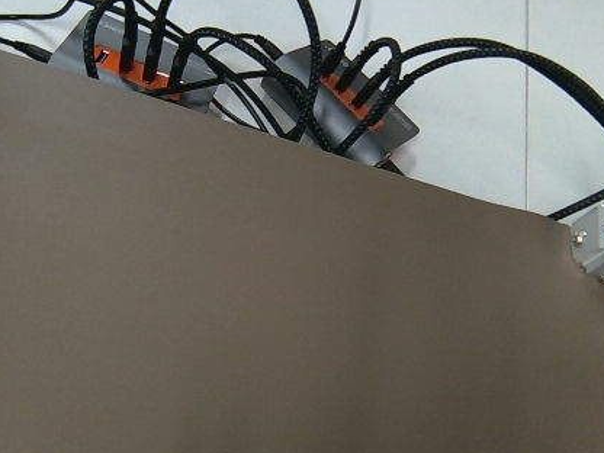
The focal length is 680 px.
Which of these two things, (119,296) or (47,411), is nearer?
(47,411)

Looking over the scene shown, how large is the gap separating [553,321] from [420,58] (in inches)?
9.36

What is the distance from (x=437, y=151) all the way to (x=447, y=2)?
0.15m

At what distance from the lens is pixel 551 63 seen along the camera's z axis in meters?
0.41

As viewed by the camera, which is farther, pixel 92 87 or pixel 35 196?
pixel 92 87

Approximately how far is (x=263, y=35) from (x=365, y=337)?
264 mm

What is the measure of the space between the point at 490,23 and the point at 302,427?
0.42 m

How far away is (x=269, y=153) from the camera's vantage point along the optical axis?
0.35 metres

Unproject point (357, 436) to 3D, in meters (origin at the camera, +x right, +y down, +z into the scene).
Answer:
(0.025, 0.093, 0.296)

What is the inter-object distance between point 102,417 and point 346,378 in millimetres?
110

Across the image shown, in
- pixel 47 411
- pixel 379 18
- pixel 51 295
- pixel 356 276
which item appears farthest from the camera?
pixel 379 18

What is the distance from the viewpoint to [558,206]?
515 millimetres

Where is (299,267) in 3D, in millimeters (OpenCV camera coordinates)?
(-1, 20, 326)

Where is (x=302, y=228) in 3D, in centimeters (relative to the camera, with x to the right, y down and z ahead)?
(0.0, 0.1, 33.6)

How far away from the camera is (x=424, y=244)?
0.35m

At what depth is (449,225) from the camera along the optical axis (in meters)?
0.37

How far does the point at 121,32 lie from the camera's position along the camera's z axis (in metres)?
0.42

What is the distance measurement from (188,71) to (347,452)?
0.829 feet

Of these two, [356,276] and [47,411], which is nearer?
[47,411]

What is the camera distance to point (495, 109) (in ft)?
1.78

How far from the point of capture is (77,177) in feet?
1.04

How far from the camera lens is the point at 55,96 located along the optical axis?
335mm

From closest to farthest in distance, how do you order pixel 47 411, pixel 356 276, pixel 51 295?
pixel 47 411 < pixel 51 295 < pixel 356 276
